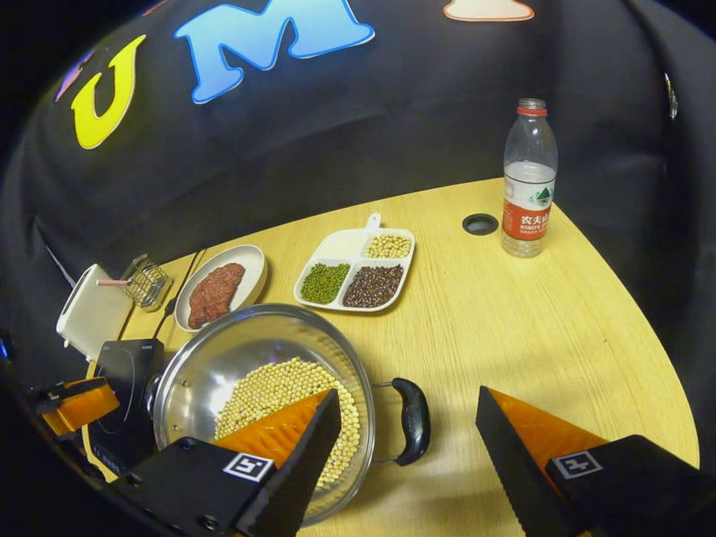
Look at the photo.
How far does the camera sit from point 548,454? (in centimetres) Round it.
The camera is 6 centimetres from point 548,454.
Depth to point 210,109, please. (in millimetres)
It's about 410 millimetres away.
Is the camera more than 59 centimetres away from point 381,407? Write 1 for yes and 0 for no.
0
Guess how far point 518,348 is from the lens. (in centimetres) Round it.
About 24 centimetres from the camera.
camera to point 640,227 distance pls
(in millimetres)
It's 397 millimetres away.
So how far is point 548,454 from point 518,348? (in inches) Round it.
About 8 inches, straight-line.
